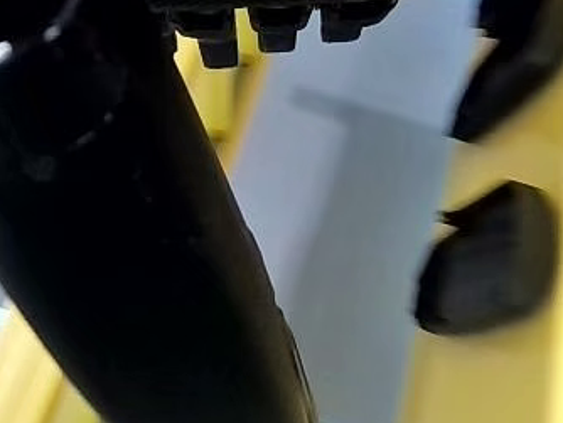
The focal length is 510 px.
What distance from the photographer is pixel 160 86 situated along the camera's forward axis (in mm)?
63

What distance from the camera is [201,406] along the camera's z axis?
84mm

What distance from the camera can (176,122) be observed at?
0.065 m

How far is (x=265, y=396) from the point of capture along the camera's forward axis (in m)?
0.089

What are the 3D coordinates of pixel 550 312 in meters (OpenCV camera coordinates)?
(0.231, 0.086, 0.479)

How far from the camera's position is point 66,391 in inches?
13.13

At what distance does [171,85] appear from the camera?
0.065m

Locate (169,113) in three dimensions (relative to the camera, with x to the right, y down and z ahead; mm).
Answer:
(-15, -13, 64)

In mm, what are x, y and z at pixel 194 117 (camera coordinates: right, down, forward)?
(-12, -13, 70)

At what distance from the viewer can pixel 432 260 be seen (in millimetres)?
709

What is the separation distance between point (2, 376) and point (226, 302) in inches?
12.45

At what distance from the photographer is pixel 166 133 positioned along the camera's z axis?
0.211ft

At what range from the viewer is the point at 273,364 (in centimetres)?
8.7
